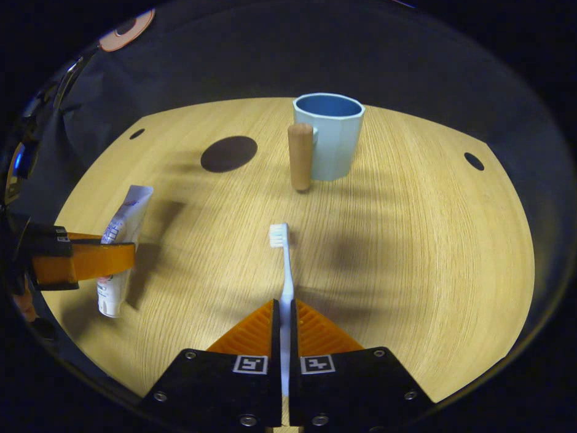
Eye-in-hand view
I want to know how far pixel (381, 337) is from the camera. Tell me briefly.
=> 15.2 centimeters, roughly.
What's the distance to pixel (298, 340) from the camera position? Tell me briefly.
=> 8.8 centimeters.
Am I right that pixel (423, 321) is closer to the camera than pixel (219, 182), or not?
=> Yes
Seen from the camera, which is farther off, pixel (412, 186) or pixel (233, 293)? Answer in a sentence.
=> The farther one is pixel (412, 186).
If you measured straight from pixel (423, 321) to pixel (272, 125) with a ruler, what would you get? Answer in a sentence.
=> It's about 42.4 centimeters.
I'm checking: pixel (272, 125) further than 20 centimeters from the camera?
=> Yes
